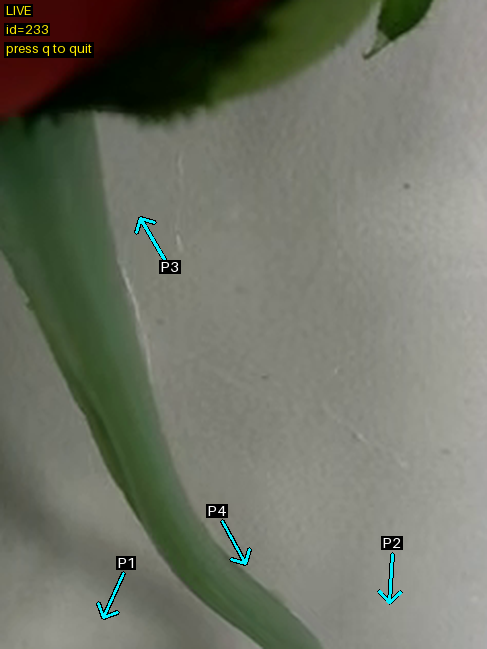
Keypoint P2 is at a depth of 3.5 inches.
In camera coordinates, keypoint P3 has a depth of 3.0 inches.
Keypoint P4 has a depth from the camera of 3.3 inches.
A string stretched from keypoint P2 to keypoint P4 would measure 0.7 inches.
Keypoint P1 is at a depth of 3.3 inches.
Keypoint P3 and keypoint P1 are 1.7 inches apart.
